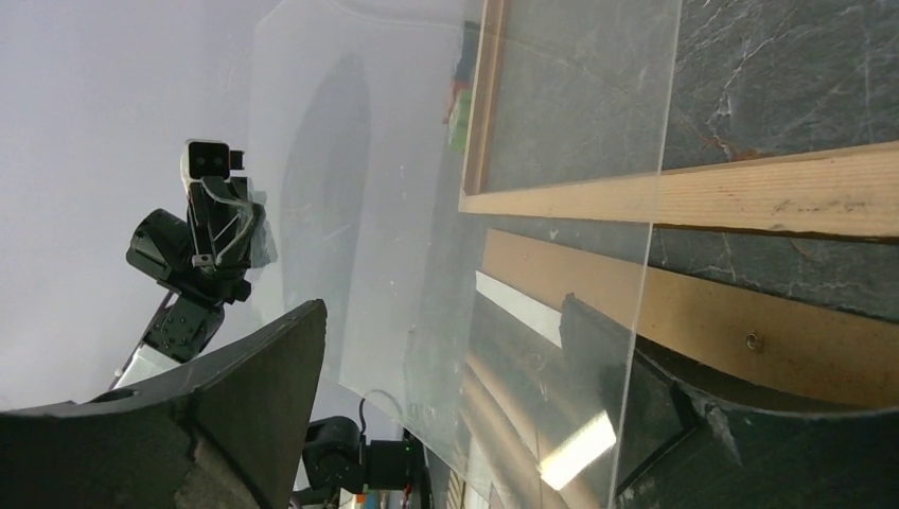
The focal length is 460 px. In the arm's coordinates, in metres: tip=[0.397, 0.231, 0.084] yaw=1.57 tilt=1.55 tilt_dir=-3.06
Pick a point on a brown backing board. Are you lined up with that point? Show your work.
Brown backing board: pixel (825, 360)
Going straight down, the gripper lands at: (646, 332)
Offset right in the image ≈ 0.057 m
Offset up in the image ≈ -0.034 m
Image right, in the arm's axes = (cos(yaw), sin(yaw)) = (cos(1.57), sin(1.57)) = (0.001, 1.000)
Image up, in the arm's axes = (-sin(yaw), cos(yaw)) = (-1.000, 0.001)
Move = offset right × image right + offset up × image up = 0.057 × (0.001, 1.000) + (-0.034) × (-1.000, 0.001) = (0.034, 0.057) m
New position = tip + move = (0.397, 0.231) + (0.034, 0.057) = (0.431, 0.288) m
Length of the move = √(0.034² + 0.057²) = 0.066 m
Lined up (within 0.02 m)? 0.066 ≥ 0.02, so no
